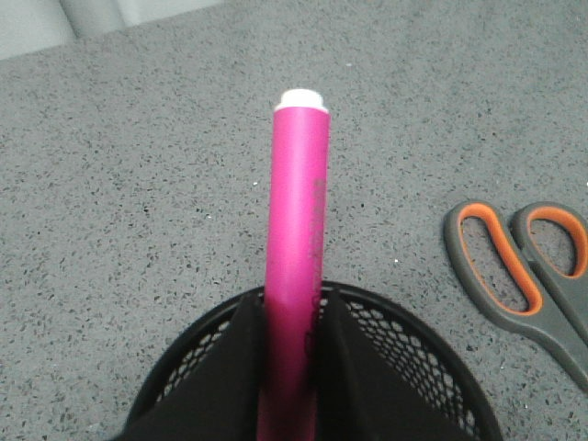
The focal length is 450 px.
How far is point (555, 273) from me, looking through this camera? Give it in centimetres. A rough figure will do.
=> 23 centimeters
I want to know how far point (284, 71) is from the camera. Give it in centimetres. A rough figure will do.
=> 34 centimeters
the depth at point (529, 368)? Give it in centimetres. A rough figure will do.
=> 21 centimeters
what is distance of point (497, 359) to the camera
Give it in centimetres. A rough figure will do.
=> 21 centimeters
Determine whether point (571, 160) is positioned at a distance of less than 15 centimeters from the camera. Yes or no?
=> no
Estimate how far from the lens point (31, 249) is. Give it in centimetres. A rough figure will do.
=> 25 centimeters
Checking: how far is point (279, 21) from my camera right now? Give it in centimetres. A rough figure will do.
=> 38 centimeters
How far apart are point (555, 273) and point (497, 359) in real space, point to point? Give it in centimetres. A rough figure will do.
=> 5 centimeters
